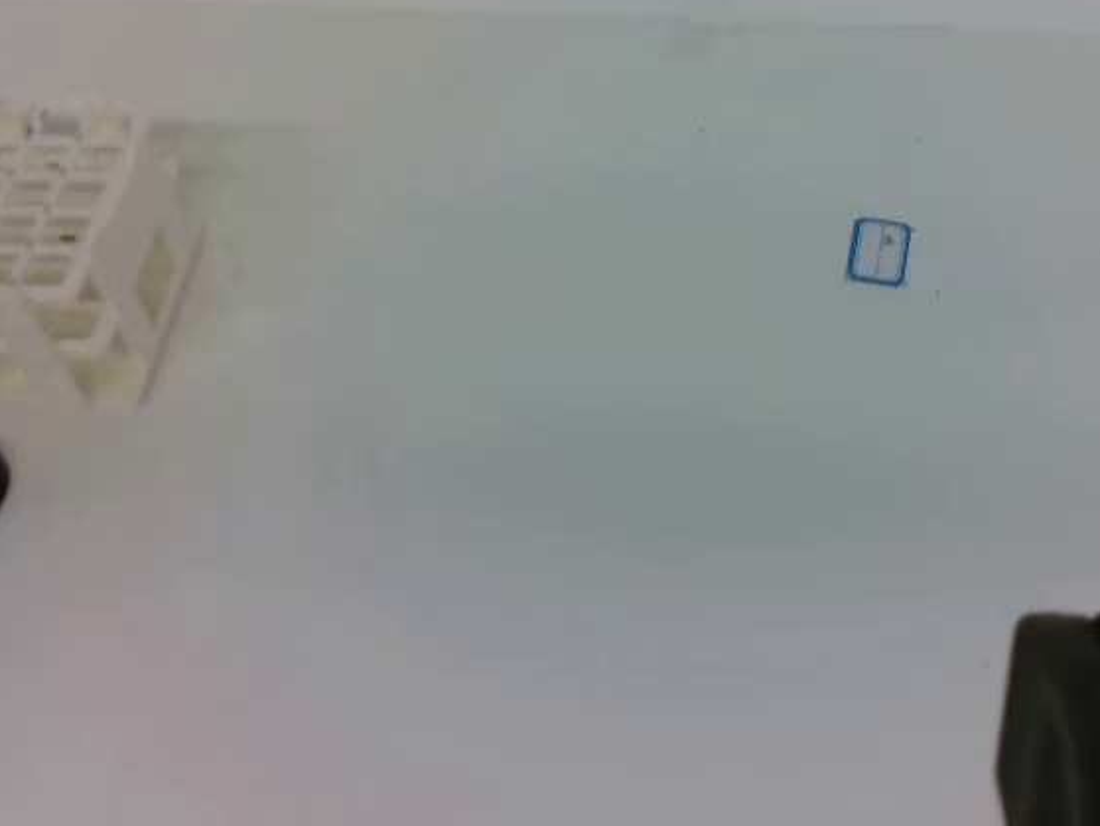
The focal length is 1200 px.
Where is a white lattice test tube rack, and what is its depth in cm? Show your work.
Position in the image: (95, 233)
Edge pixels: (98, 107), (98, 405)
Apparent size = 405 - 107 = 298 px
True size: about 11.3 cm
Depth = focal length * true size / apparent size = 1200 * 11.3 / 298 = 45.5 cm
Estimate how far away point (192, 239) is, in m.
0.500
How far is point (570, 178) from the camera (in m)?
0.534
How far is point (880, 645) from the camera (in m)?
0.410
